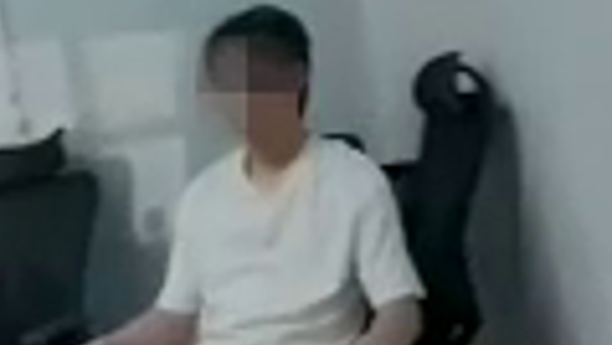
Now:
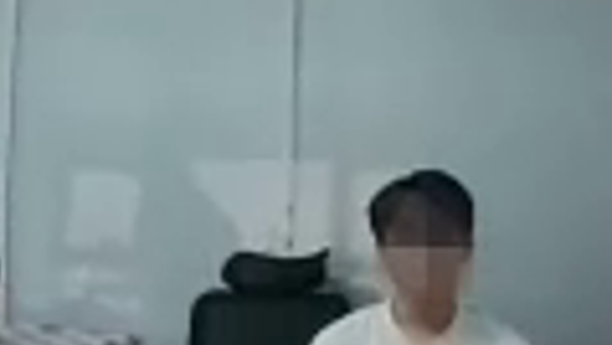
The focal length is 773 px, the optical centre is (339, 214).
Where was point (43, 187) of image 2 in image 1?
out of view
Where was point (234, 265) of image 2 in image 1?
out of view
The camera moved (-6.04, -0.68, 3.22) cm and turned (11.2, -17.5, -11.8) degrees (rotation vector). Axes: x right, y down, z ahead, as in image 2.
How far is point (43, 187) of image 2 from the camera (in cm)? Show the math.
Same point in image 1: out of view, so can't triangulate
Estimated depth ≈ 291.3 cm
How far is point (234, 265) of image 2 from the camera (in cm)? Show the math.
Same point in image 1: out of view, so can't triangulate
Estimated depth ≈ 252.4 cm
